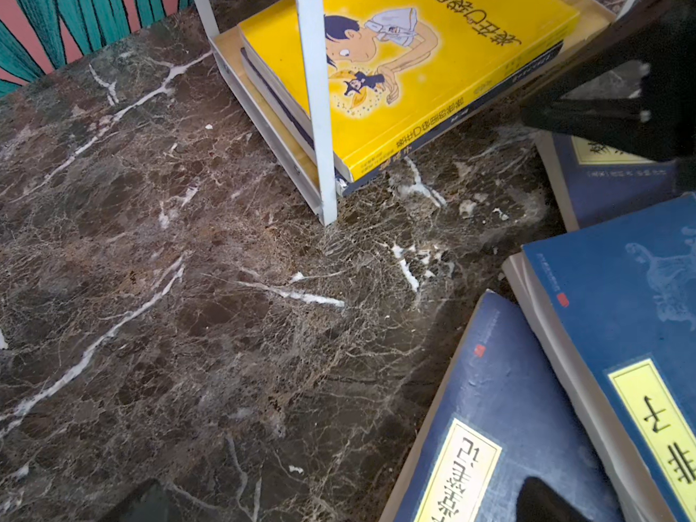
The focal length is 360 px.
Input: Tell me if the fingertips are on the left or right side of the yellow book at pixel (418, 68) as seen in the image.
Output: left
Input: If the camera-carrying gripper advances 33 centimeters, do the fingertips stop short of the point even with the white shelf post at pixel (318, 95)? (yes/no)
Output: no
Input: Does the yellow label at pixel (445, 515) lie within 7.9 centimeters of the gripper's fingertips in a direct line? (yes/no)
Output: no
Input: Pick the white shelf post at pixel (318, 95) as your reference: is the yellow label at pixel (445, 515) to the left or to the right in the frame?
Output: right
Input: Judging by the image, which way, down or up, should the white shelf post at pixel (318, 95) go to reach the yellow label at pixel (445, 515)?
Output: down
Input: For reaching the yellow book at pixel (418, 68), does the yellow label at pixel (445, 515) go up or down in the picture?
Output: up
